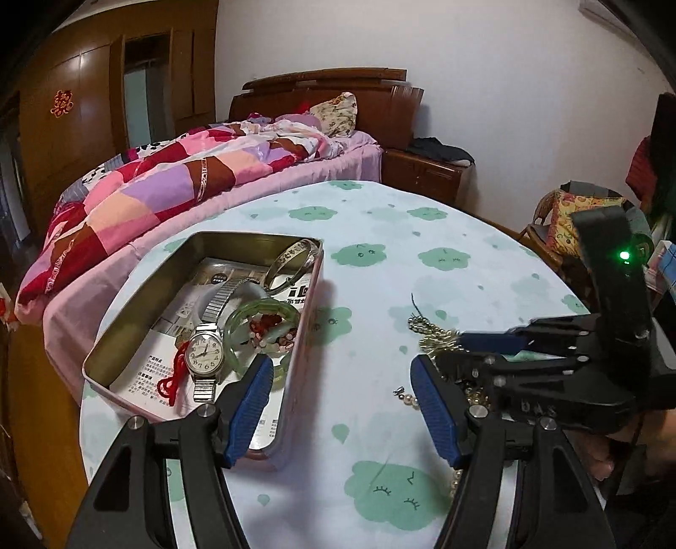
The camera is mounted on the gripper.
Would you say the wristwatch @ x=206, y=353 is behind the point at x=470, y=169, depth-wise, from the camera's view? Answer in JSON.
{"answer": false}
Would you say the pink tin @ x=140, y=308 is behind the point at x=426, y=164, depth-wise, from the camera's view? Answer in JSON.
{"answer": false}
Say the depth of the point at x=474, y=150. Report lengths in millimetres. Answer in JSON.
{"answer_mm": 1459}
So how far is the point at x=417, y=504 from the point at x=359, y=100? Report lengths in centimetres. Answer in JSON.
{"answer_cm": 202.1}
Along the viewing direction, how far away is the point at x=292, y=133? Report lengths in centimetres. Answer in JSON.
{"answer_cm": 126.3}
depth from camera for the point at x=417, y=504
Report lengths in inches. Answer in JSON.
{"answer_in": 4.4}
